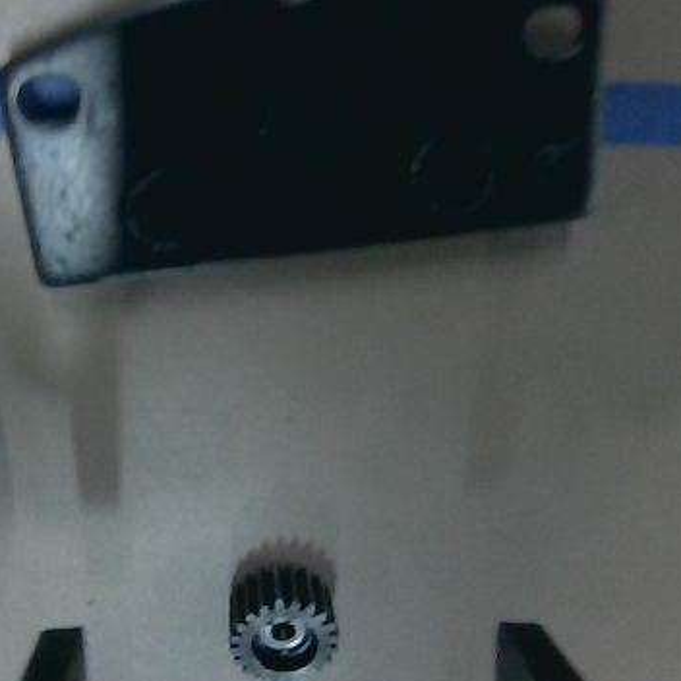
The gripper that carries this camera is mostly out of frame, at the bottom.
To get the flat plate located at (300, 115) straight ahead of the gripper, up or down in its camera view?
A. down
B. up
B
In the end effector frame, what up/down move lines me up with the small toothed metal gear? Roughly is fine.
up: 4 mm
